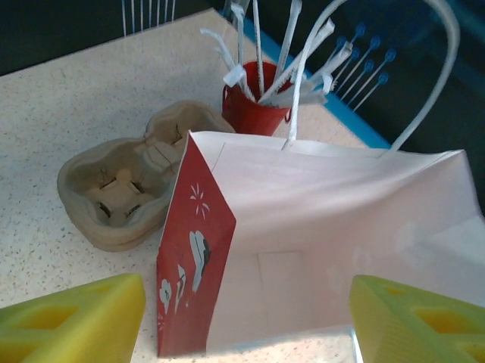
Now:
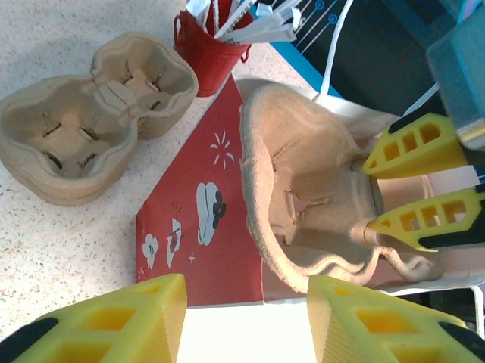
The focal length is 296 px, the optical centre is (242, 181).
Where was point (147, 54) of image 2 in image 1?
[195, 118]
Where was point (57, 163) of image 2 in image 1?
[107, 213]
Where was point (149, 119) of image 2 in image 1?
hidden
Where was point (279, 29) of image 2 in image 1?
[312, 93]
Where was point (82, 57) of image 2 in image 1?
[145, 122]
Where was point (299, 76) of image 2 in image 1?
[351, 132]
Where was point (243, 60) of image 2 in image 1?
[287, 121]
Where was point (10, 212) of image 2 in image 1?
[67, 253]
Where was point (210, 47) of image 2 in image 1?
[252, 111]
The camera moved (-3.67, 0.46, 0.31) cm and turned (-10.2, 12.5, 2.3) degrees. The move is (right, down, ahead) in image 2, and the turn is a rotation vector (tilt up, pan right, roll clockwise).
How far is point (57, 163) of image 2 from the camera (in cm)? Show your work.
Match in image 1: (107, 213)
Lens distortion: small
Corrected for the turn = (107, 213) rotated by (10.2, -12.5, -2.3) degrees = (20, 168)
Shift in x = 20 - 57 = -37 px
Pixels from centre = 20 - 242 = -222 px
Depth = (focal length * move right - pixels from centre * move ahead) / shift = (296 * (-3.67) - (-222) * 0.31) / (-37) = (-1086.32 - (-68.82)) / (-37) = -1017.5 / (-37) = 27.5 cm
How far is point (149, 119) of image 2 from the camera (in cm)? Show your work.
Match in image 1: hidden, so can't triangulate
Estimated depth ≈ 31.1 cm
